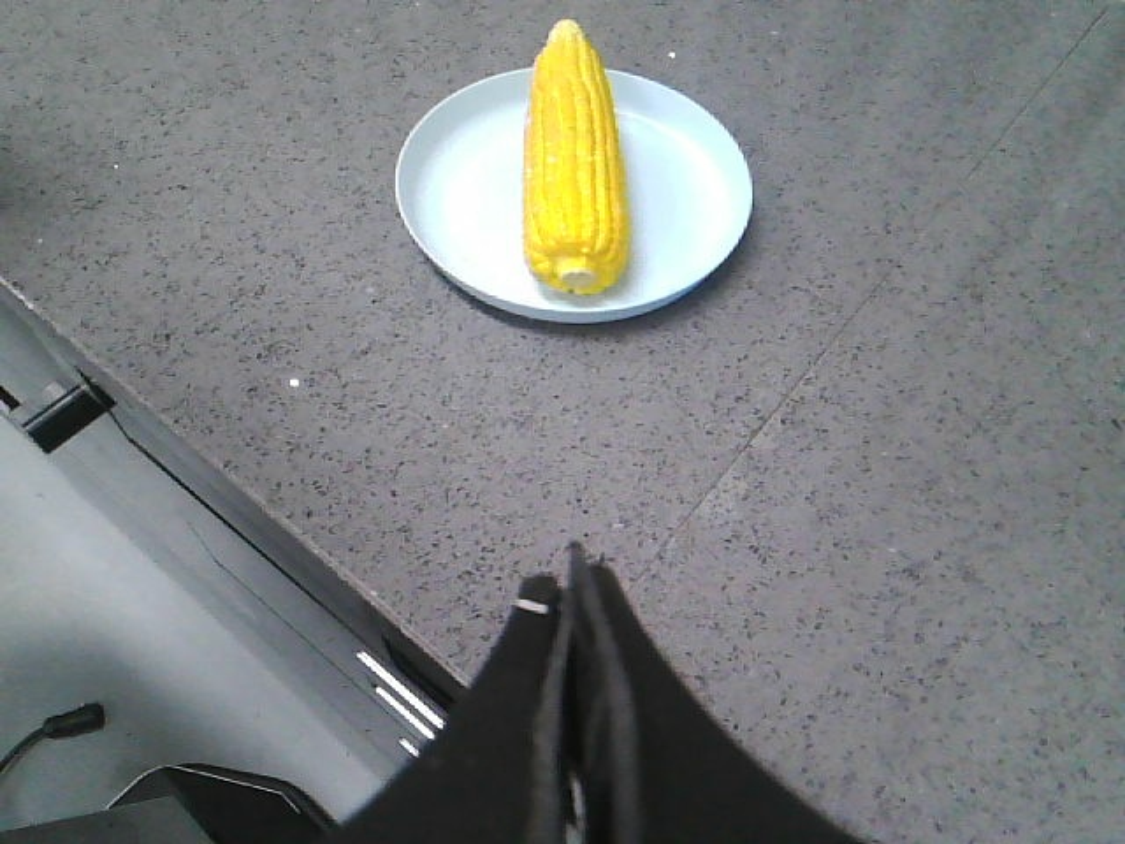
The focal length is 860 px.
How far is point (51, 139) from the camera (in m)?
0.480
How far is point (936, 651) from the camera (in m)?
0.336
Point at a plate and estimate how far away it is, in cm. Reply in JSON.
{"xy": [459, 176], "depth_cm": 47.0}
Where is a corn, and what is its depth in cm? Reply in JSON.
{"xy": [575, 203], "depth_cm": 39.9}
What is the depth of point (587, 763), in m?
0.088
